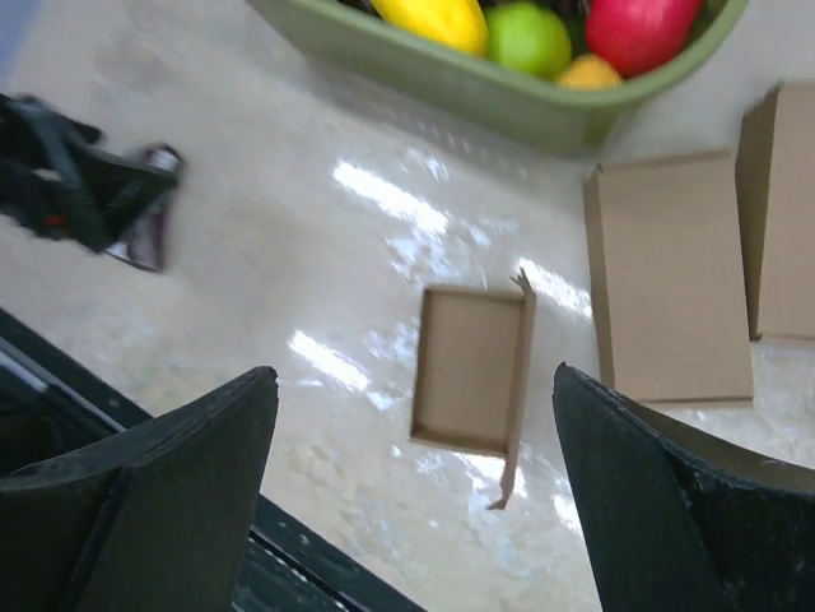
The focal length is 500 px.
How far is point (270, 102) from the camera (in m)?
0.480
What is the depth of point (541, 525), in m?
0.423
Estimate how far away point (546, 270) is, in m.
0.425
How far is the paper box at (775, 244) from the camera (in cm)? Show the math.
Physical size ~ 17.3 cm
Edges: (775, 91), (775, 338)
Size in the image = 338 - 91 = 247 px
Depth = focal length * physical size / size in the image = 500 * 17.3 / 247 = 35.0 cm
